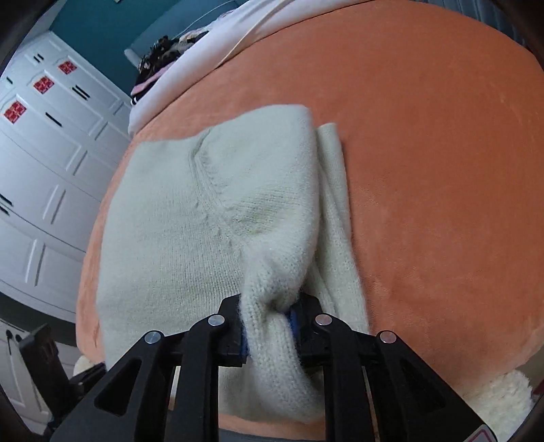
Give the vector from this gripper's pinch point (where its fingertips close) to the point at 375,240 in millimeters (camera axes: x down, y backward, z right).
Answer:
(-29, 0, 66)

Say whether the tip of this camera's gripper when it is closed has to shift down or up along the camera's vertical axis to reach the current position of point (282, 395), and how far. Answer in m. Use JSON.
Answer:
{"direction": "down", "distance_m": 0.030}

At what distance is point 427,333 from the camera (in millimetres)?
89

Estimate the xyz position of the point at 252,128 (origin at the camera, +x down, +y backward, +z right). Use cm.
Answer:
(-8.9, -17.0, -1.9)

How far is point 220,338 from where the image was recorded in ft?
0.235

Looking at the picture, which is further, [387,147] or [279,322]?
[387,147]

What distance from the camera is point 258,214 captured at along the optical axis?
0.128 m

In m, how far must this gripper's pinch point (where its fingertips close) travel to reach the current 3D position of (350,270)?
0.047

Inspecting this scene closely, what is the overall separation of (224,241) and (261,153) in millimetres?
69

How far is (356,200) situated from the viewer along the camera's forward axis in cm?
14.8

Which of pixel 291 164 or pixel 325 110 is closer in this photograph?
pixel 291 164

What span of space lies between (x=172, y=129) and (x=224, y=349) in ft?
2.062

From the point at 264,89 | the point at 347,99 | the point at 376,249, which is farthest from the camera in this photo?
the point at 264,89

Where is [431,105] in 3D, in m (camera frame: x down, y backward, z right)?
(-0.125, -0.141, 0.159)

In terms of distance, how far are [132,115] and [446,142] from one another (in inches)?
48.11

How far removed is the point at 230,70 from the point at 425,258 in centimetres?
72.2

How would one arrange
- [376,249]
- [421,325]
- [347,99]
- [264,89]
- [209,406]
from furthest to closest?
1. [264,89]
2. [347,99]
3. [376,249]
4. [421,325]
5. [209,406]

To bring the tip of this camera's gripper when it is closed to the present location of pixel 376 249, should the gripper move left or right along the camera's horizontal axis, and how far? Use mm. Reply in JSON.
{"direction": "right", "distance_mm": 66}

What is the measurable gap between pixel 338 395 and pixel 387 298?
8.5cm

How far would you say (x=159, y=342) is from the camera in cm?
6.1

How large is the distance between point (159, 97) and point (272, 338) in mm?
1045

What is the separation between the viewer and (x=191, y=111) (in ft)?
1.629

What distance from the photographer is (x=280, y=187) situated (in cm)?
12.4

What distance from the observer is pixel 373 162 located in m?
0.153

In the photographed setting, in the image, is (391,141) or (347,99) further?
(347,99)

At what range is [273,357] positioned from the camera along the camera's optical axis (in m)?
0.071

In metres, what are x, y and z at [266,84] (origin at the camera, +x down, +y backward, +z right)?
(-0.280, -0.339, -0.014)
